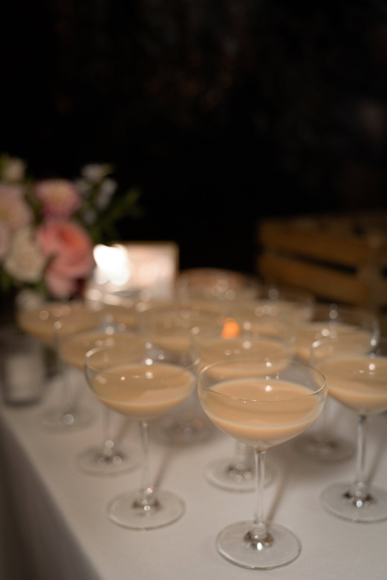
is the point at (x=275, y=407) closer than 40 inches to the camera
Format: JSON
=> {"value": true}
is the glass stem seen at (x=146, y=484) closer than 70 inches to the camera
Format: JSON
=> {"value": true}
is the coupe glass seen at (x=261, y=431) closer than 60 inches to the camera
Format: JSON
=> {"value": true}
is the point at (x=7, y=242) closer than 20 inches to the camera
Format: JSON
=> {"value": false}
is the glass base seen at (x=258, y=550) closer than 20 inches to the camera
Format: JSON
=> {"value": false}
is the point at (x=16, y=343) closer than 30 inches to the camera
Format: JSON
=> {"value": false}
